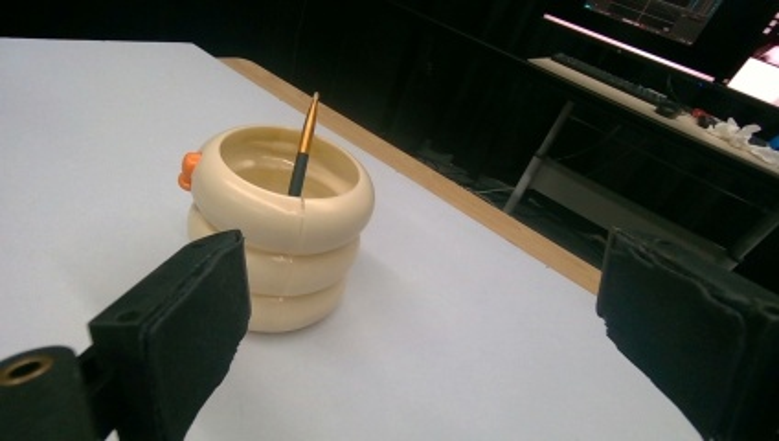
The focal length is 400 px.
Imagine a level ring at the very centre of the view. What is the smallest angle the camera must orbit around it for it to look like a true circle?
around 57°
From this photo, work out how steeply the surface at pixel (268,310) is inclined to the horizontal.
around 82°
